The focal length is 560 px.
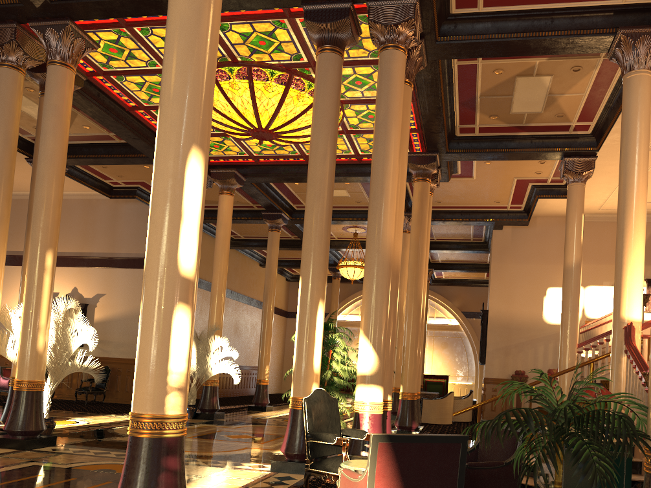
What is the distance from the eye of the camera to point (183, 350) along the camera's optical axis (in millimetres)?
3719

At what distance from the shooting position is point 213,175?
14.1m

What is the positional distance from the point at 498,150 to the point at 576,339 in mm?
4177

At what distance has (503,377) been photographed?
16208mm

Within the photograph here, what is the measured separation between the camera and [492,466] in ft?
12.9

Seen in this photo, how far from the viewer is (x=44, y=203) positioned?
8337 mm

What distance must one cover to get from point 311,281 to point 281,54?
423 cm

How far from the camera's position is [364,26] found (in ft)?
28.4

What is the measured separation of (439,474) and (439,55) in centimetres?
687

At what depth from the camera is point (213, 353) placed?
13.0 m

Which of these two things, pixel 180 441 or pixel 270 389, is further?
pixel 270 389

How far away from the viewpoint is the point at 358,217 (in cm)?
1752

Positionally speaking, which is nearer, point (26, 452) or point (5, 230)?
point (26, 452)

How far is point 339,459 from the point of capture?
491 cm

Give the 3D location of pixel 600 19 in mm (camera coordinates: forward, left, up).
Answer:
(7790, -3604, 2931)

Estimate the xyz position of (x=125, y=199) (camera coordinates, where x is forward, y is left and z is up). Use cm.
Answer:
(1801, 602, 127)

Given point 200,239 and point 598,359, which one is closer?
point 200,239

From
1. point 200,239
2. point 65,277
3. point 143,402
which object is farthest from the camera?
point 65,277

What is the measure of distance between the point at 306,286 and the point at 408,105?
3.04 m

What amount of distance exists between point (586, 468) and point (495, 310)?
14617mm

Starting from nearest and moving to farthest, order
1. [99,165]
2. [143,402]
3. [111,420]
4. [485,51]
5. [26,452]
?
1. [143,402]
2. [26,452]
3. [485,51]
4. [111,420]
5. [99,165]

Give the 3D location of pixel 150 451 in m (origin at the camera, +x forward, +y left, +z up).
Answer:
(3.50, 1.10, -1.31)

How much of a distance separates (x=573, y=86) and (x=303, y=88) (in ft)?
14.8
